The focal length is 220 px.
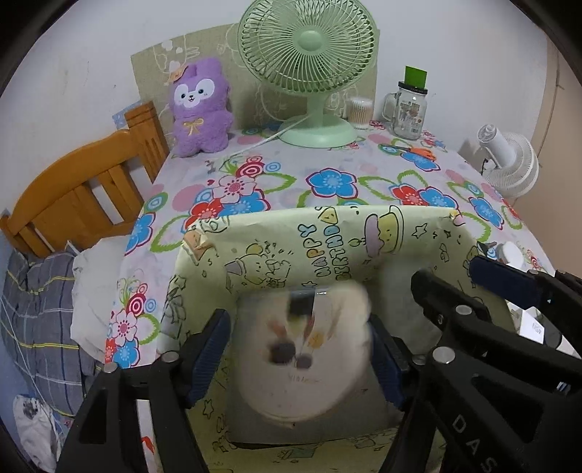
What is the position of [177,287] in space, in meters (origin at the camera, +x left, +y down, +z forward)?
(0.061, 0.018, 0.106)

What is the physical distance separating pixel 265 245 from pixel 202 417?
11.5 cm

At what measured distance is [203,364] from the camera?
0.07m

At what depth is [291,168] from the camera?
13.80 inches

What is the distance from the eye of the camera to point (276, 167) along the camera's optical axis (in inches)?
13.86

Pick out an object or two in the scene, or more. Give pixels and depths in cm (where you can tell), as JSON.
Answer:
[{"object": "yellow paper-wrapped box", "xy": [320, 237], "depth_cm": 14.6}, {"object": "round cream case", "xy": [304, 355]}]

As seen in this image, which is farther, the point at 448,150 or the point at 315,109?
the point at 448,150

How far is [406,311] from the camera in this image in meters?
0.16

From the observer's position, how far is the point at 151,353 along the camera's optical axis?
0.17 metres

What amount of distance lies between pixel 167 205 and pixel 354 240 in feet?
0.98

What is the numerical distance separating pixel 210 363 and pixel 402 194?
1.069 feet

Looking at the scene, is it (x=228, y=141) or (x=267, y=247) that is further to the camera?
(x=228, y=141)

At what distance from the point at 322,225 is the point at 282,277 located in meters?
0.06

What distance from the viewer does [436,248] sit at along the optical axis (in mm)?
158

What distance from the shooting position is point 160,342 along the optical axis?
87 millimetres

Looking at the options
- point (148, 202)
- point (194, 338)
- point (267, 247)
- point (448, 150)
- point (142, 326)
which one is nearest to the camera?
point (194, 338)

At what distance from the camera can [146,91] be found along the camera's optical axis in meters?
0.33

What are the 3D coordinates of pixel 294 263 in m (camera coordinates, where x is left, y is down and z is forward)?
(-0.001, 0.007, 0.163)
